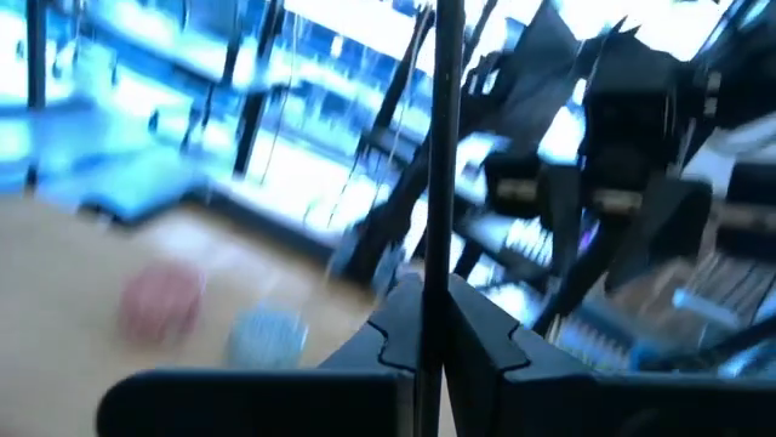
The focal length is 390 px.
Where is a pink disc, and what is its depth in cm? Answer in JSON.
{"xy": [163, 291], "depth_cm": 32.3}
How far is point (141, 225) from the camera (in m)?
0.660
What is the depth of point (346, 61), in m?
3.230
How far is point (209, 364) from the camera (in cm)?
32.7
